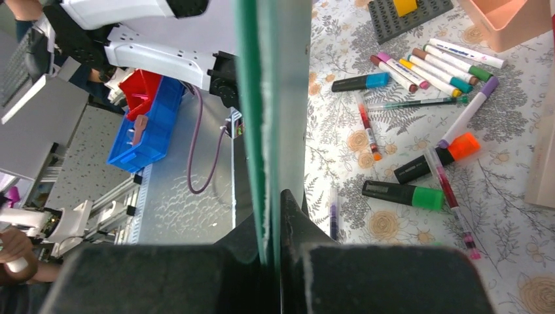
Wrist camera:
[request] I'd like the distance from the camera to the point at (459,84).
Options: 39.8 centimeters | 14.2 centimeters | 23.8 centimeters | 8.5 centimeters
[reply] 39.8 centimeters
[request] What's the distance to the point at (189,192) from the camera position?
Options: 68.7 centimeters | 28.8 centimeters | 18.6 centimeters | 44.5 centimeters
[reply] 68.7 centimeters
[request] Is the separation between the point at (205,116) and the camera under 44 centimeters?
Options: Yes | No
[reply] No
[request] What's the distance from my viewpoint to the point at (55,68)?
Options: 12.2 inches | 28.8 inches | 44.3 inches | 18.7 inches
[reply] 28.8 inches
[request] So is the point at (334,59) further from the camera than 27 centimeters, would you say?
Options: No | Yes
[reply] Yes
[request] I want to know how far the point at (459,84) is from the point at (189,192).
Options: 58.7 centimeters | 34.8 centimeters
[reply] 58.7 centimeters
